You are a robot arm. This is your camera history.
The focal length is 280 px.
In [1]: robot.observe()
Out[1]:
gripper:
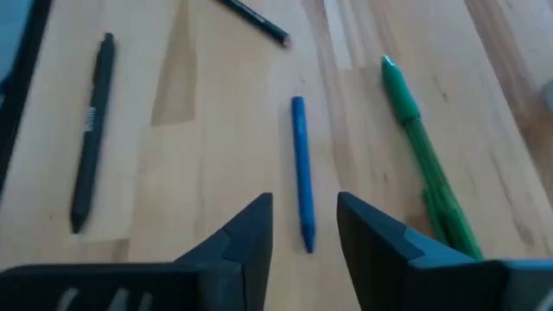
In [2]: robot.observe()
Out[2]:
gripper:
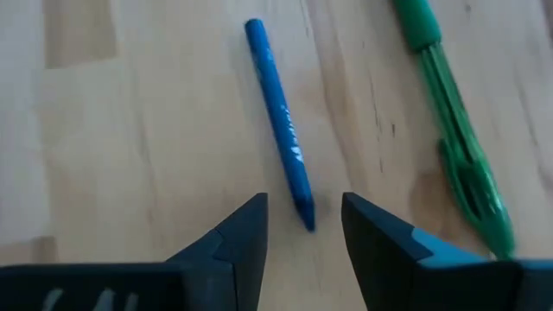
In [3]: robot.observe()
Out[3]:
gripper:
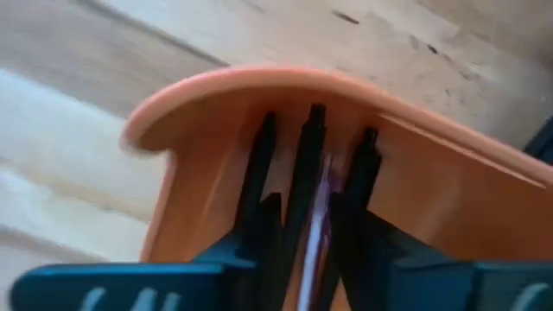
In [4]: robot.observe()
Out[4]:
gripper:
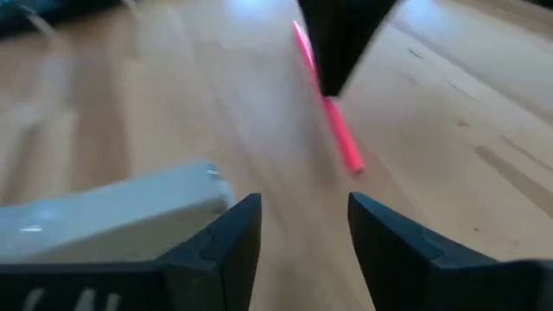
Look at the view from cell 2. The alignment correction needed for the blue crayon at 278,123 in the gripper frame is 0.5 inches to the left and 1.1 inches up.
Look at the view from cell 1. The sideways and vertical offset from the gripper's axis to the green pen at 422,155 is 2.5 inches to the right and 0.1 inches up.
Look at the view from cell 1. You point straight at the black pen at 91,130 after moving 5.3 inches to the left and 0.3 inches up.
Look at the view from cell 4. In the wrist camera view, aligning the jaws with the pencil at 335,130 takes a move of 0.9 inches to the right and 0.4 inches up.
